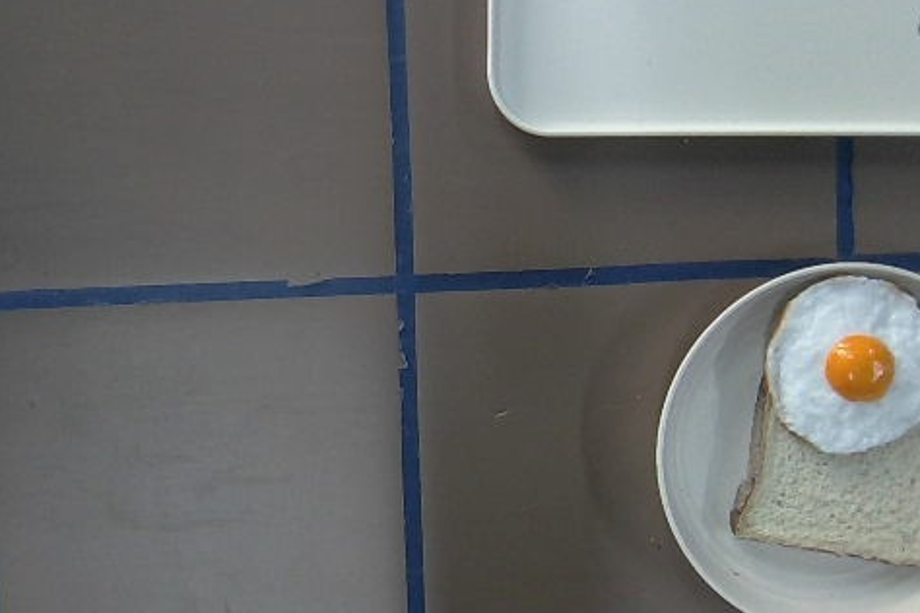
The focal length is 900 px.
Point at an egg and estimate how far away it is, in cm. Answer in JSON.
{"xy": [856, 354], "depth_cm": 45.9}
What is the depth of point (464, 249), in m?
0.49
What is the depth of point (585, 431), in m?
0.49
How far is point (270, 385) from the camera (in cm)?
49.4
